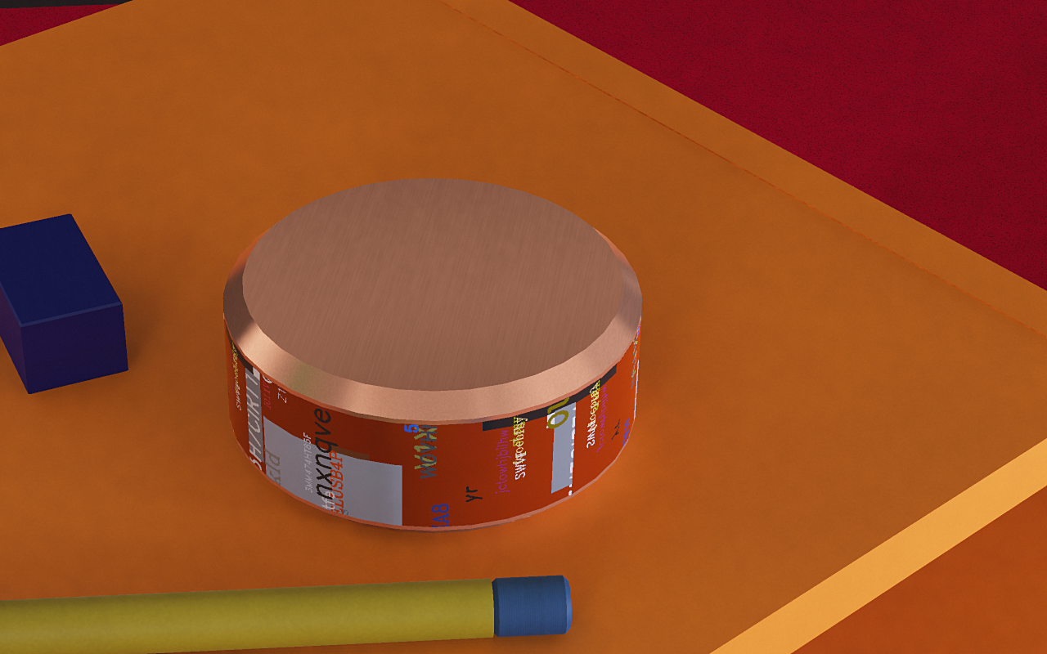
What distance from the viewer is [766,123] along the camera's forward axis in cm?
275.9

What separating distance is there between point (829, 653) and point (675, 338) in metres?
0.144

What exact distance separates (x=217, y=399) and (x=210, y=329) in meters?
0.026

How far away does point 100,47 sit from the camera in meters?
0.618

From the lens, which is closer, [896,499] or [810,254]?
[896,499]

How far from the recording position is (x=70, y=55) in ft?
2.015

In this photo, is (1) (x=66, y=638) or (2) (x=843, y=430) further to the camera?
(2) (x=843, y=430)

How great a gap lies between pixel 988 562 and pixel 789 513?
11.3 cm

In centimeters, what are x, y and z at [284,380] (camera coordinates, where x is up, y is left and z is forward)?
(-1.0, 4.6, 44.6)

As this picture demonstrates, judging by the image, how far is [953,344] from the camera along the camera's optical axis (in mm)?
516

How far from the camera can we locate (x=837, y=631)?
0.616 m

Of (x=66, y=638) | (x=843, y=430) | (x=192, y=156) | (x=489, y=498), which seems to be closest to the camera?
(x=66, y=638)

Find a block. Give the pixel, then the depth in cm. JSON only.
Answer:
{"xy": [57, 306], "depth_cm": 48.7}

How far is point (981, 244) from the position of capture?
255.2 cm

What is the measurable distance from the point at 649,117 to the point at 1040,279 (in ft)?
6.477

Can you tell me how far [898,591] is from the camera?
1.938 feet

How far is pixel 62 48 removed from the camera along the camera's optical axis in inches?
24.29

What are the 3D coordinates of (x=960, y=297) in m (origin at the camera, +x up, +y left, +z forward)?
(0.007, -0.100, 0.531)
